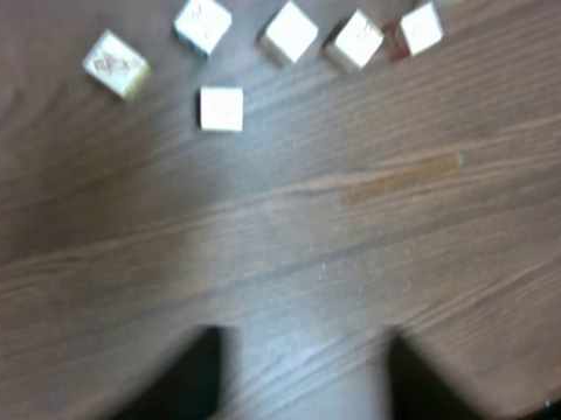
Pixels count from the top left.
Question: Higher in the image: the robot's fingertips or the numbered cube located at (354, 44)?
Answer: The numbered cube located at (354, 44).

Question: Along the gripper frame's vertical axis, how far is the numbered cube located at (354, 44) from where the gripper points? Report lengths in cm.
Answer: 5.9 cm up.

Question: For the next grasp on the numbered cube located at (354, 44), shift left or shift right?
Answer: Right.

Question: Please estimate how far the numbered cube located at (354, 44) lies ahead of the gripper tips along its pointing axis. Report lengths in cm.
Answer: Around 24.8 cm.

